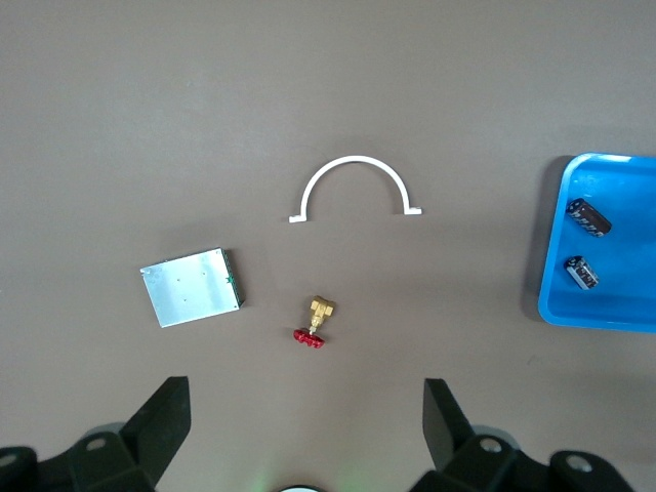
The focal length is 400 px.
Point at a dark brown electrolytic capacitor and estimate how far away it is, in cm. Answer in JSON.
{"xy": [579, 209], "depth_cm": 58.6}
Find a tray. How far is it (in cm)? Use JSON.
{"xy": [616, 183], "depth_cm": 60.4}
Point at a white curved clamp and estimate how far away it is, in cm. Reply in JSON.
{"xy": [411, 210], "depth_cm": 59.1}
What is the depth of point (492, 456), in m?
0.10
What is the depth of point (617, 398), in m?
0.67
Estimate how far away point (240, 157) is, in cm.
60.4
